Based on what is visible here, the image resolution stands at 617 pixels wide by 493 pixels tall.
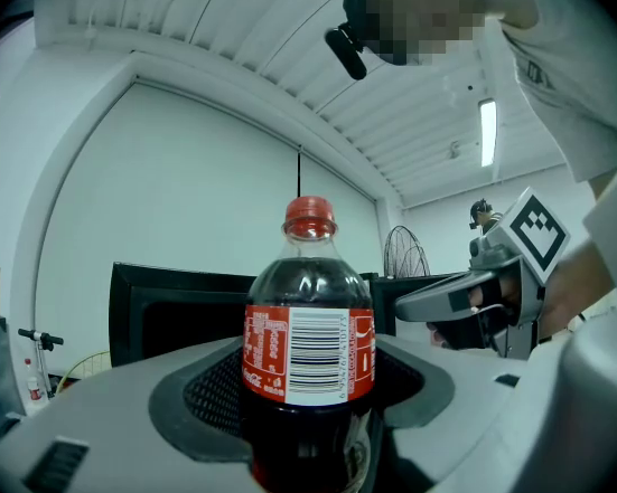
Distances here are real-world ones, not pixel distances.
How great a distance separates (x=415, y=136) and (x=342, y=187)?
1.190m

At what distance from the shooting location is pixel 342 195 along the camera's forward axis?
2.051 metres

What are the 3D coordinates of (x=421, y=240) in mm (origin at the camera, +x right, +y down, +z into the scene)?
(2134, -130, 2867)

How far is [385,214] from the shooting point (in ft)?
8.538

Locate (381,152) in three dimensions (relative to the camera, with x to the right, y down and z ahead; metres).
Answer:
(0.998, -1.307, 2.090)

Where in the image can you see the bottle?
(308,354)

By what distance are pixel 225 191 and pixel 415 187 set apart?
3143 millimetres

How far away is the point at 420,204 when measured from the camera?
2872 mm

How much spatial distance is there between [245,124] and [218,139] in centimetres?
34.9

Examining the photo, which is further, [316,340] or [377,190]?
[377,190]

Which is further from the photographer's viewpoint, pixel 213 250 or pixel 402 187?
pixel 402 187

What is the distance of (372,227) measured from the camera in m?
2.468

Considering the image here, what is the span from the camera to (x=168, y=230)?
2.561ft

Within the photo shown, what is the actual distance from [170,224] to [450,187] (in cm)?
393.6

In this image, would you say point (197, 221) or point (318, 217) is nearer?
point (318, 217)

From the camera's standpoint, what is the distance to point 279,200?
137.5 cm

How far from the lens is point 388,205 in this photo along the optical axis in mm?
2652

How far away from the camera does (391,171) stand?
2447 mm
